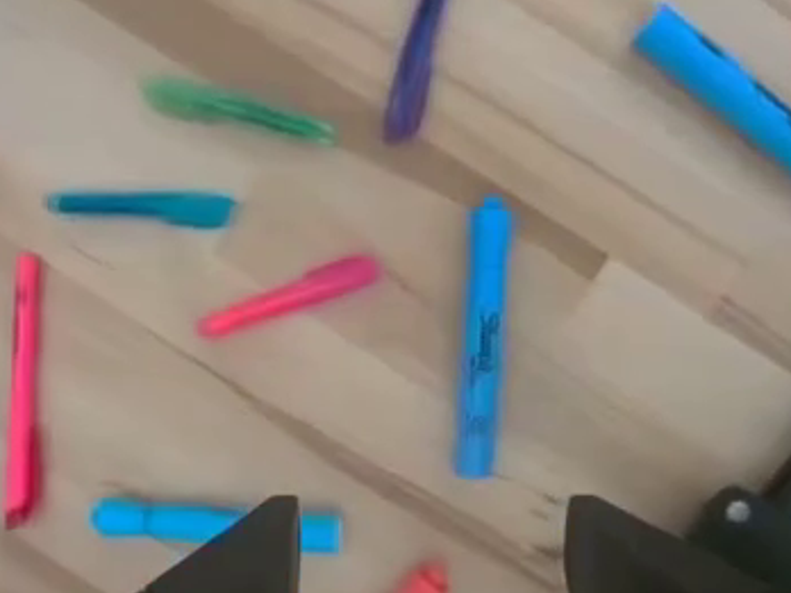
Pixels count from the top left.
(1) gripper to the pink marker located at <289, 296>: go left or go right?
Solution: Left
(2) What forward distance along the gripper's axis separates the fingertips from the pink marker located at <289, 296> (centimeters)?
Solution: 23.2 centimeters
